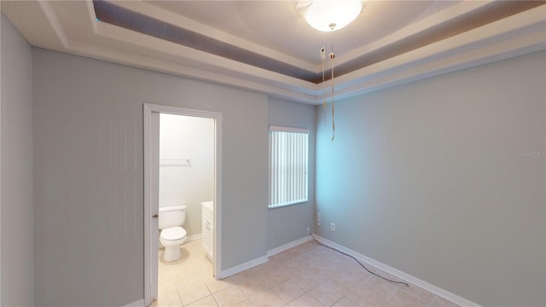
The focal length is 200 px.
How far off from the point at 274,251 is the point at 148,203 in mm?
1963

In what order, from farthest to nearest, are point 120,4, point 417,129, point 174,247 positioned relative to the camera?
point 174,247, point 417,129, point 120,4

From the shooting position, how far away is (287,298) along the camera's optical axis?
2184 mm

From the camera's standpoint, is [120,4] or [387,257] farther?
[387,257]

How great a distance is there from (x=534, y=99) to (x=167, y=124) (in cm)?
438

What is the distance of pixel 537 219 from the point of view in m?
1.73

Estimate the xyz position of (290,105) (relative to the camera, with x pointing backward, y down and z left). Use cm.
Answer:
(-330, -78, -28)

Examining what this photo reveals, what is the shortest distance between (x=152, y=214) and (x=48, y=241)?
29.0 inches

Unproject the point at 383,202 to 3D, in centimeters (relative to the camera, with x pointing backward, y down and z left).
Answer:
(-272, 65, -147)

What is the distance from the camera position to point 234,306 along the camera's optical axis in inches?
80.8

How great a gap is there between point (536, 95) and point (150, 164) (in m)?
3.49

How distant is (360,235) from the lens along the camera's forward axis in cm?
298

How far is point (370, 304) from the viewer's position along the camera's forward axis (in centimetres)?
210

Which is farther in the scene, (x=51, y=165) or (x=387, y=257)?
(x=387, y=257)

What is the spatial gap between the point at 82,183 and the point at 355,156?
3129 millimetres

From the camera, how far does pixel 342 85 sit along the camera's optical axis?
279 cm

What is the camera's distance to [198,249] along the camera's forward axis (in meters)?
3.31

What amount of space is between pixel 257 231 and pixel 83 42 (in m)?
2.66

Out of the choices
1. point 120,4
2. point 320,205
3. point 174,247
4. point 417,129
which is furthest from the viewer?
point 320,205

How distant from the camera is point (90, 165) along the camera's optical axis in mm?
1794

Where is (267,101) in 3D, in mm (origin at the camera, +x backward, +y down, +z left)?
(-2891, -729, 78)

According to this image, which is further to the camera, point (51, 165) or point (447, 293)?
point (447, 293)

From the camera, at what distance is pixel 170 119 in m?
3.52
